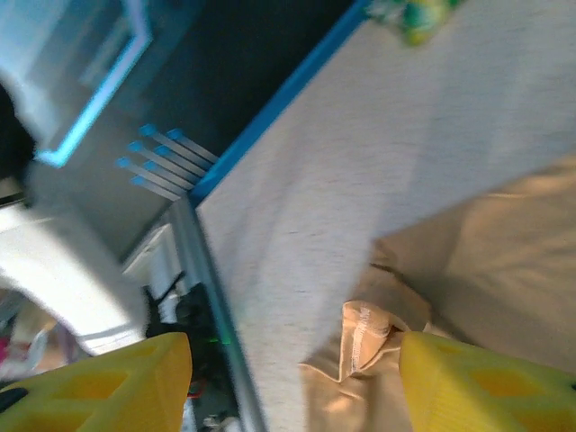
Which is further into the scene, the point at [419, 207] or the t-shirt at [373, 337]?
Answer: point at [419, 207]
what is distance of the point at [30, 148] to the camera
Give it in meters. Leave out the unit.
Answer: 0.236
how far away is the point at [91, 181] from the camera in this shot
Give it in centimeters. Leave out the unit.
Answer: 58.9
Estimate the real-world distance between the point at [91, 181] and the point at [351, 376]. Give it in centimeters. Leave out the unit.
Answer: 51.7
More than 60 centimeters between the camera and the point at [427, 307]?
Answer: No
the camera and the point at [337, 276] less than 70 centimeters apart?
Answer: Yes
